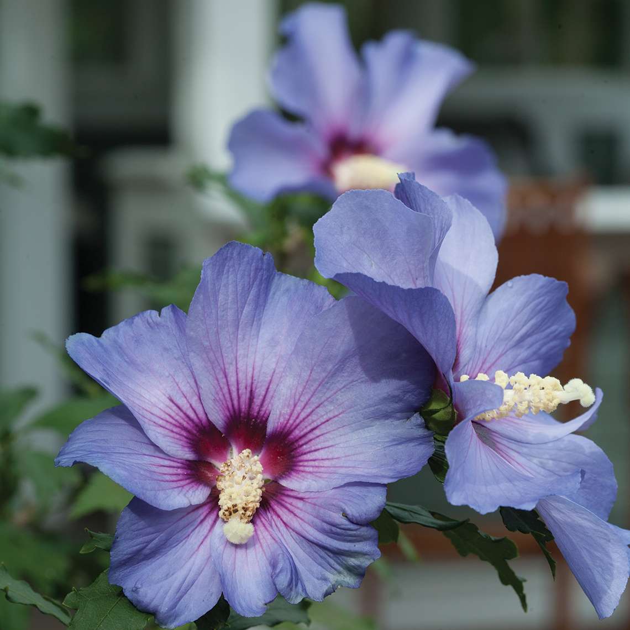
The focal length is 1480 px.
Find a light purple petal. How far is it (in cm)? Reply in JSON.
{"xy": [245, 337], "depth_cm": 38.3}
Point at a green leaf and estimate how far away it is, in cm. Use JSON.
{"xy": [488, 554], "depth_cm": 40.2}
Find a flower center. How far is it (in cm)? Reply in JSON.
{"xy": [534, 394], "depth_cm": 39.0}
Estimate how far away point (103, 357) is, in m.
0.372
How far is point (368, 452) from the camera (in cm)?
37.3
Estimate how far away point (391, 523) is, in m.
0.397
